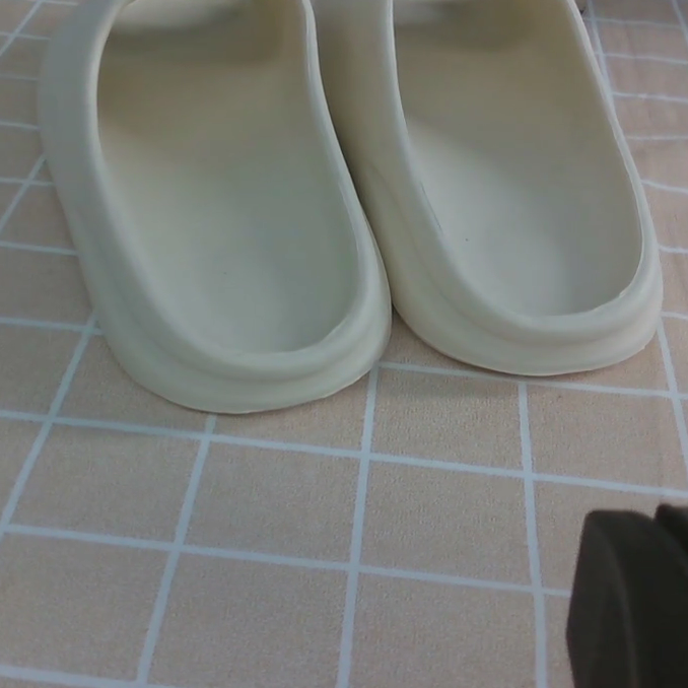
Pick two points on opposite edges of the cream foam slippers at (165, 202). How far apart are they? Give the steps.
Physical size ≈ 9.5 cm
Opposite edges: (70, 229), (341, 154)
Size in pixels = √((341 − 70)² + (229 − 154)²) = 281 px
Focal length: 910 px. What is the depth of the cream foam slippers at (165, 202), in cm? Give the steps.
Distance from the camera = focal length × physical size / size in pixels = 910 × 9.5 / 281 = 30.8 cm
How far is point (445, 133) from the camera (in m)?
0.37
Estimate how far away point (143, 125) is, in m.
0.36
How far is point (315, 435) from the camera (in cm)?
27.8
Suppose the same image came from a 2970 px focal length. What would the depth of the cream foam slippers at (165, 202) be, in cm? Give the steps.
Distance from the camera = focal length × physical size / size in pixels = 2970 × 9.5 / 281 = 100.4 cm
